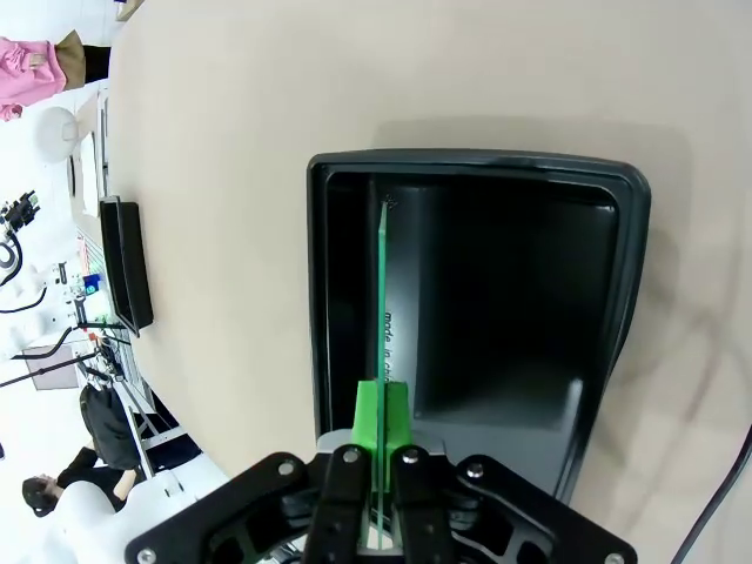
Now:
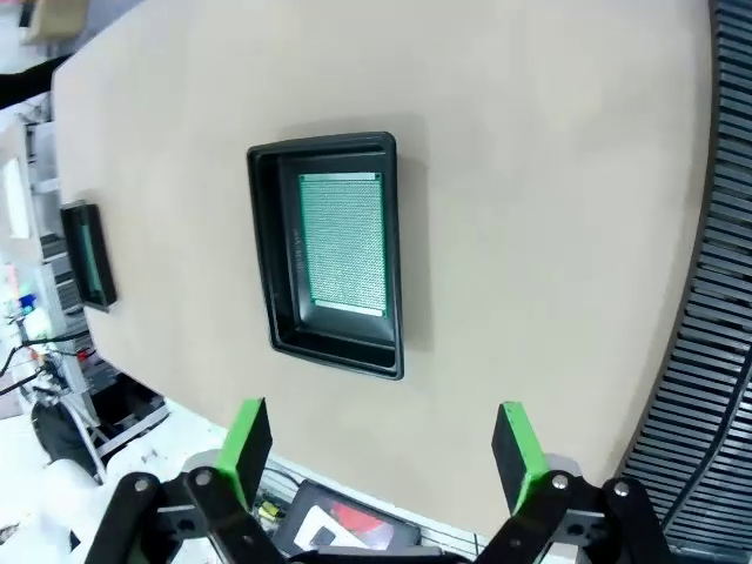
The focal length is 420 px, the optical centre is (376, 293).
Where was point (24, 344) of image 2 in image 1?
[80, 326]
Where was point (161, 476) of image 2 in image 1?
hidden
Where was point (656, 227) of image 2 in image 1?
out of view
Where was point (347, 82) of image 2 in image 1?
[514, 49]
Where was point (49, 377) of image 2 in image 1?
[105, 361]
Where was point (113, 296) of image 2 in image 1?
[147, 317]
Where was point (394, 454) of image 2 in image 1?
out of view
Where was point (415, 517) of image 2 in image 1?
out of view
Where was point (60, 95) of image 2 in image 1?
[114, 67]
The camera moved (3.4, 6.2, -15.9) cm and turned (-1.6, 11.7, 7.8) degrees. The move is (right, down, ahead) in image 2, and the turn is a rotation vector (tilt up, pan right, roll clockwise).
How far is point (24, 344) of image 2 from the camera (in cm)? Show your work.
Same point in image 1: (80, 326)
Lens distortion: too large to triangulate
Estimated depth ≈ 130.1 cm
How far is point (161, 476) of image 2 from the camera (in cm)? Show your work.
Same point in image 1: hidden, so can't triangulate
Estimated depth ≈ 71.8 cm
